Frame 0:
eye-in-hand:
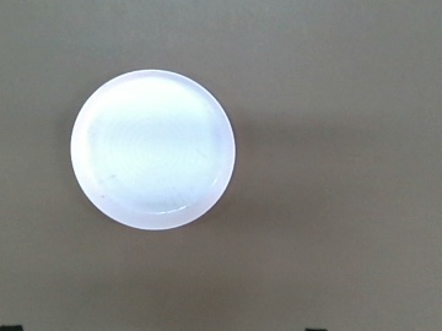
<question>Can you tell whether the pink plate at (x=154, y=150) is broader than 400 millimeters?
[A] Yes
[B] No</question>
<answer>[B] No</answer>
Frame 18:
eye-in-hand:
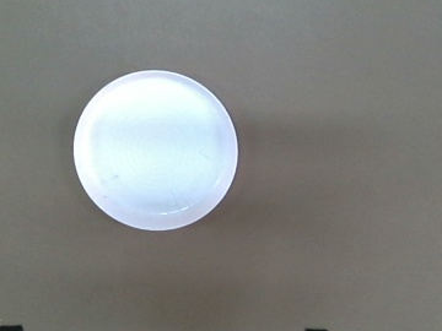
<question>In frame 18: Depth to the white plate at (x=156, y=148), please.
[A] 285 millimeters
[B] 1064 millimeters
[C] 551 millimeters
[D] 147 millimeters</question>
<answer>[C] 551 millimeters</answer>
